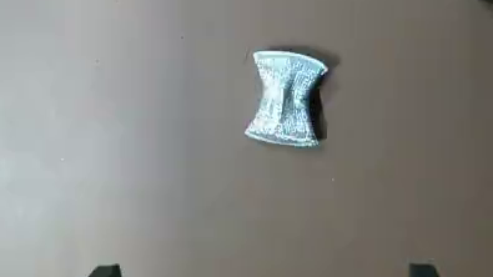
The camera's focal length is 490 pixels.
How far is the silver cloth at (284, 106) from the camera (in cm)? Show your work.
True size: about 11.9 cm
Opposite edges: (279, 144), (292, 52)
Apparent size = sqrt((292 - 279)^2 + (144 - 52)^2) = 93 px
Distance from the camera = focal length * true size / apparent size = 490 * 11.9 / 93 = 62.7 cm
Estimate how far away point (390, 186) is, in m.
0.64
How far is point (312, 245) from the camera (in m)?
0.66
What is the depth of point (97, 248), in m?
0.66
